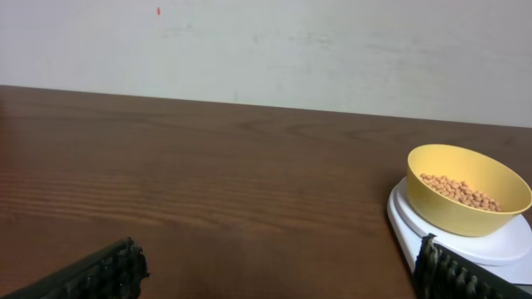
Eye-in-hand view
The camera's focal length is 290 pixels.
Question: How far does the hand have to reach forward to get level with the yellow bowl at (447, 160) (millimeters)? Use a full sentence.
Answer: Along the tool axis, the yellow bowl at (447, 160) sits beyond the tool tip by 244 mm.

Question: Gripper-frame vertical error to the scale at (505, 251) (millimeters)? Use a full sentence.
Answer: The TCP, moving up or down in gripper coordinates to center on the scale at (505, 251), needs to go 129 mm down.

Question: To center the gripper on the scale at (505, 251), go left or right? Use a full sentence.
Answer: In this image, the scale at (505, 251) sits on the gripper's right.

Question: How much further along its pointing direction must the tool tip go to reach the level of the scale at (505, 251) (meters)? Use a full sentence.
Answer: The fingertips would come level with the scale at (505, 251) after a forward move of 0.136 m.

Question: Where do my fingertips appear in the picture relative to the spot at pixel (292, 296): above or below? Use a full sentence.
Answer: The fingertips appear above the spot at pixel (292, 296) in the picture.

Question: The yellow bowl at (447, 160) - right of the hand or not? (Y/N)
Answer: Y

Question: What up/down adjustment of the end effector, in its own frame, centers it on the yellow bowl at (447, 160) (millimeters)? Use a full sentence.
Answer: In the tool frame, the vertical correction needed to align with the yellow bowl at (447, 160) is 85 mm down.

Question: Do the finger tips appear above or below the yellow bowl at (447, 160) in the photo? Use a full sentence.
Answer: In the photo, the finger tips are below the yellow bowl at (447, 160).

